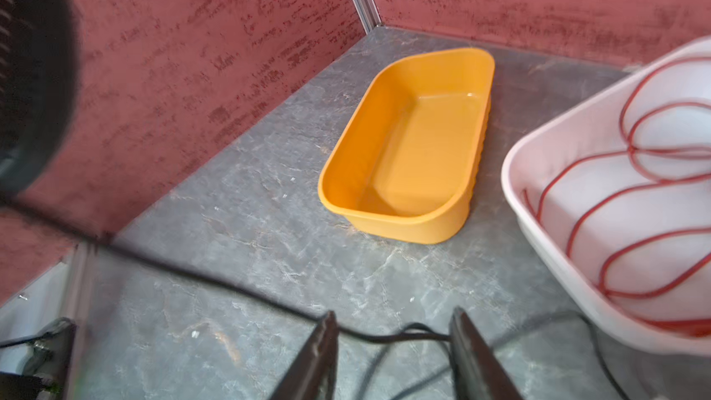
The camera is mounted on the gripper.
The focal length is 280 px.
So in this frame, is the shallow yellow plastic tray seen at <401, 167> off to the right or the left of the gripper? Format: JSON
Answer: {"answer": "right"}
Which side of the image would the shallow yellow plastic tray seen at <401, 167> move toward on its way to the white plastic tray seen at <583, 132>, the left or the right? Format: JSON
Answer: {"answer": "right"}
